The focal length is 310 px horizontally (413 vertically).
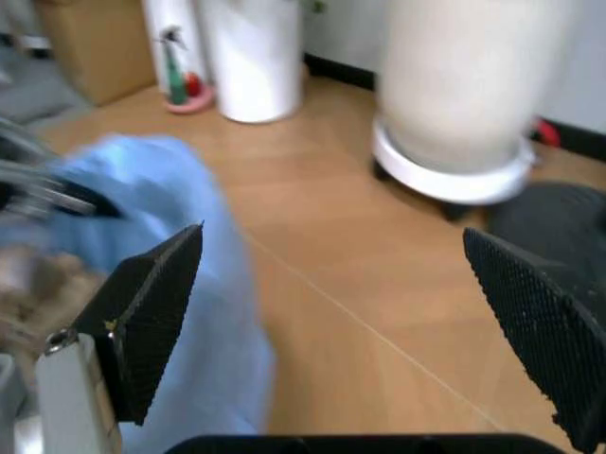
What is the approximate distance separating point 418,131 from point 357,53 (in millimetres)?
738

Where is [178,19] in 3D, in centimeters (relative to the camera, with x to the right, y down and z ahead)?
(-51.2, -64.9, 125.6)

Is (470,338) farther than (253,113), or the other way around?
(253,113)

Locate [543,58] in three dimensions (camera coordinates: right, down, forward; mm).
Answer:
(461, -244, 581)

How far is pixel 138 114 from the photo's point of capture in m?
1.299

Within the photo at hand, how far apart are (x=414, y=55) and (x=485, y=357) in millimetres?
474

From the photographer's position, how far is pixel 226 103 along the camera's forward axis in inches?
46.50

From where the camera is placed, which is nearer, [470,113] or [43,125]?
[470,113]

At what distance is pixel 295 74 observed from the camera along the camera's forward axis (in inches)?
45.91

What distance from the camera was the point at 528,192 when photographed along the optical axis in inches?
29.65

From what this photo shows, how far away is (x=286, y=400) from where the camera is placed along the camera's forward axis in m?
0.522

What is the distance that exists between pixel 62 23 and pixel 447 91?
141.1 centimetres

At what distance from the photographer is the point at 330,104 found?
126.2cm

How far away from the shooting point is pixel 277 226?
80.5 cm

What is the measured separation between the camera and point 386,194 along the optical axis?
869mm

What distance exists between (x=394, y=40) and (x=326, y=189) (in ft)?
1.117

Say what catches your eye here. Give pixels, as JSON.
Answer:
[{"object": "blue liner", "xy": [220, 267]}]

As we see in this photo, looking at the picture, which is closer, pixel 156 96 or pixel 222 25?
pixel 222 25
